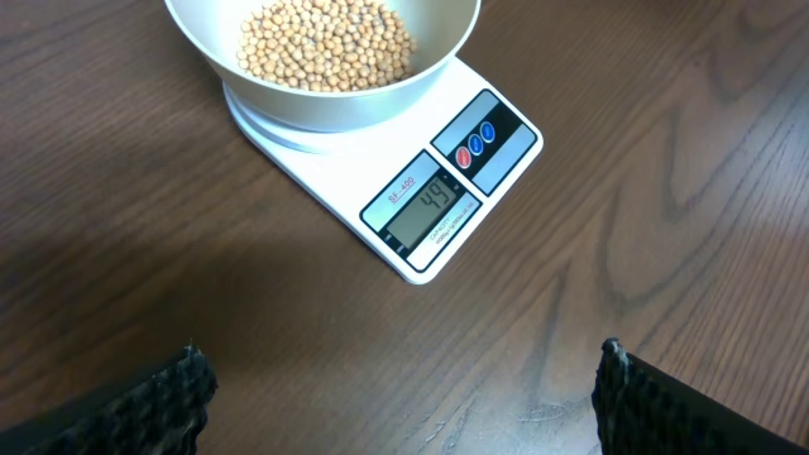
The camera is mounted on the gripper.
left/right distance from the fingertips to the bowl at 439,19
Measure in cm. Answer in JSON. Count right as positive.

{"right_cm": 2.0}

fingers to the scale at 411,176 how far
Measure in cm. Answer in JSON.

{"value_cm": 19.0}

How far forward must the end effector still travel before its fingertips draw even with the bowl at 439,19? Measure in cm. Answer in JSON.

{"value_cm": 21.7}

